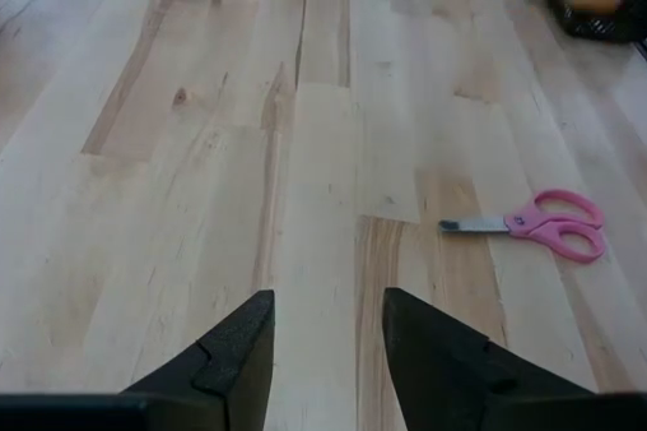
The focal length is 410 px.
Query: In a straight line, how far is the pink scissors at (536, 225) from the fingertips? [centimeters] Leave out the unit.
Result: 21.4
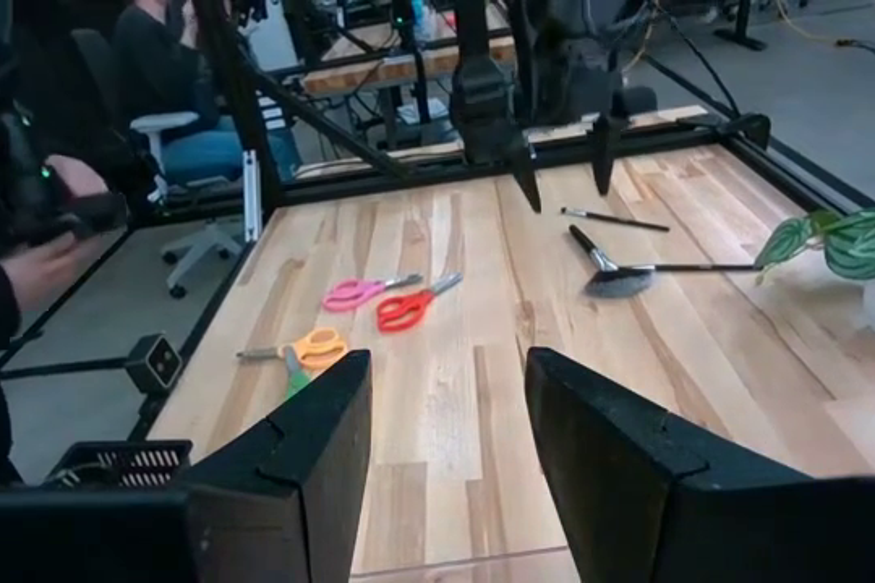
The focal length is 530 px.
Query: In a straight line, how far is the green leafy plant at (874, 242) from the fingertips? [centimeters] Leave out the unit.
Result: 42.7
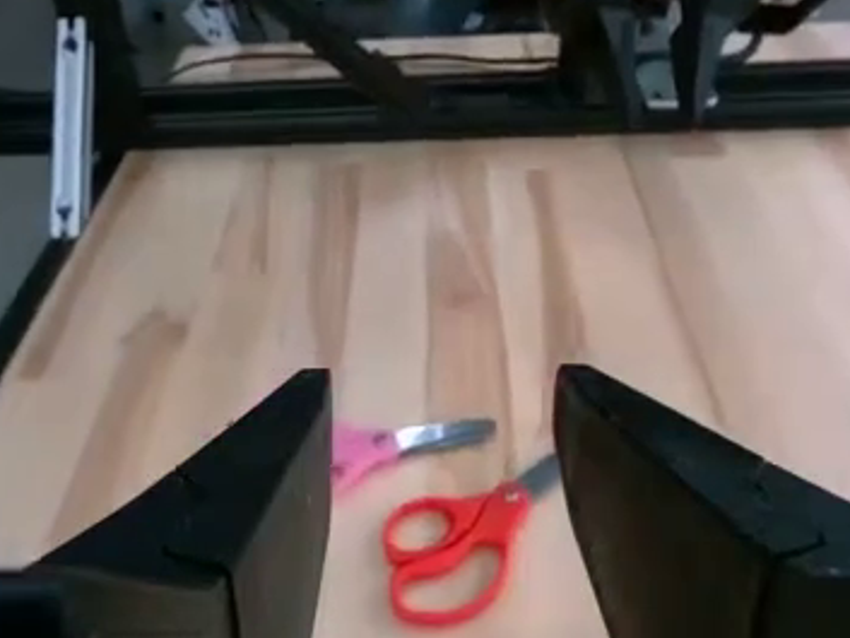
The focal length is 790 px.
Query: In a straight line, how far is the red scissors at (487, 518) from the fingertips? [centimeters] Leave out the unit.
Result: 24.4
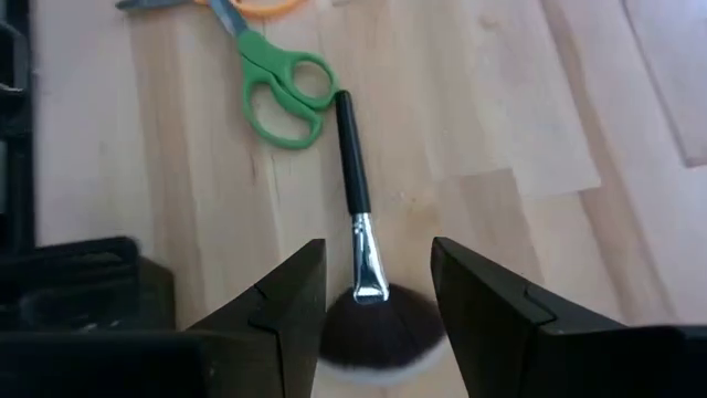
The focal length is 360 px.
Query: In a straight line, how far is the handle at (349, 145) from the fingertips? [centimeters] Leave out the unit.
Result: 10.0
